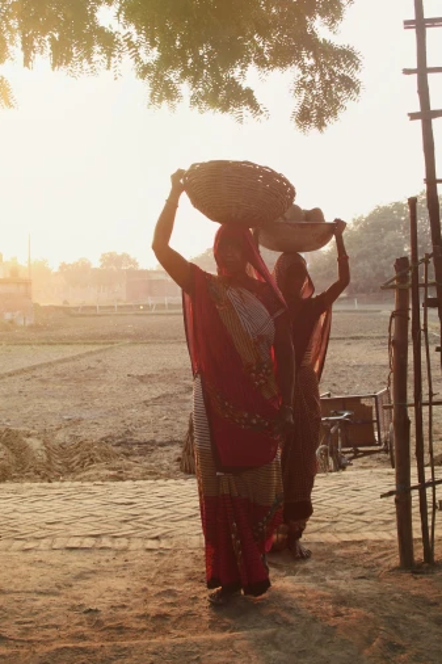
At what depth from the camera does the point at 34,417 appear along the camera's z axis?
14111 millimetres

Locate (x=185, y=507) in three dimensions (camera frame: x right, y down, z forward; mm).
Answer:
(-296, 1482, 6772)

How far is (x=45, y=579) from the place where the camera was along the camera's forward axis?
15.8 ft

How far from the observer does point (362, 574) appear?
4.79 metres

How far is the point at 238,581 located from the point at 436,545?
1681 millimetres

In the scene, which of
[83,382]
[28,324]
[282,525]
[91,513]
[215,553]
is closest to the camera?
[215,553]

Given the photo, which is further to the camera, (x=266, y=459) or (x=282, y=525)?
(x=282, y=525)

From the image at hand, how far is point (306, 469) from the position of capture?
499 centimetres

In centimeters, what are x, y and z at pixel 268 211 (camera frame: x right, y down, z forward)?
(27, -69, 450)

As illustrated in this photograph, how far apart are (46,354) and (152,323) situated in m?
18.4

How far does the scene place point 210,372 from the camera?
4337mm

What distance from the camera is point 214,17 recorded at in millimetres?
6892

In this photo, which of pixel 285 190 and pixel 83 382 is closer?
pixel 285 190

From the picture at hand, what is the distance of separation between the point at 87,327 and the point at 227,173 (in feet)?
136

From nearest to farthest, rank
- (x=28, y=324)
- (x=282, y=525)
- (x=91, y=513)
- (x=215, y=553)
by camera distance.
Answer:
(x=215, y=553) → (x=282, y=525) → (x=91, y=513) → (x=28, y=324)

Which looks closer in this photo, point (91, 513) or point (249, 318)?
point (249, 318)

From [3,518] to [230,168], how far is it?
3672 millimetres

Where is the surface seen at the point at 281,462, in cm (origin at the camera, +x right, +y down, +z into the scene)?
(37, 80, 487)

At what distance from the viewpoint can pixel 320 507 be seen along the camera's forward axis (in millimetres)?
6573

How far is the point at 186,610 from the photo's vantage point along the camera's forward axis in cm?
423

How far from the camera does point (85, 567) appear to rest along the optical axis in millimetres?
5104

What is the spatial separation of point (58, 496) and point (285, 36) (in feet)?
15.8

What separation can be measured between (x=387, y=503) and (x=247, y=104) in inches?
155
